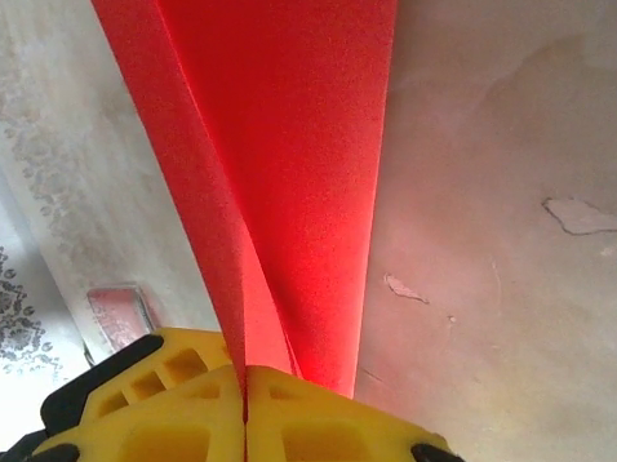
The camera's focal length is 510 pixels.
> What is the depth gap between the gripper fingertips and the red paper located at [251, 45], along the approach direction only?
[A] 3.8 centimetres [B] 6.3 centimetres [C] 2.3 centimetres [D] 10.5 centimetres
[B] 6.3 centimetres
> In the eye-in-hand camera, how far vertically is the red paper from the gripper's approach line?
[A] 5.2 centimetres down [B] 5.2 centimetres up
[B] 5.2 centimetres up
